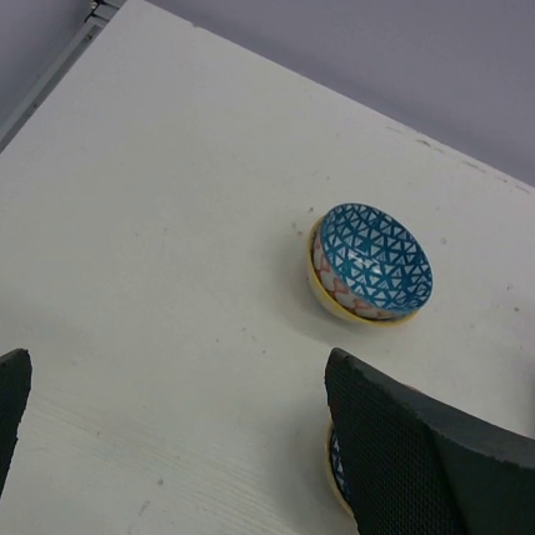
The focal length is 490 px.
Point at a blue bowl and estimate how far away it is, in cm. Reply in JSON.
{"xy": [373, 253], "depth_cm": 48.3}
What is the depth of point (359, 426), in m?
0.116
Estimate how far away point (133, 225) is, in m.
0.471
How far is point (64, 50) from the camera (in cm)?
58.7
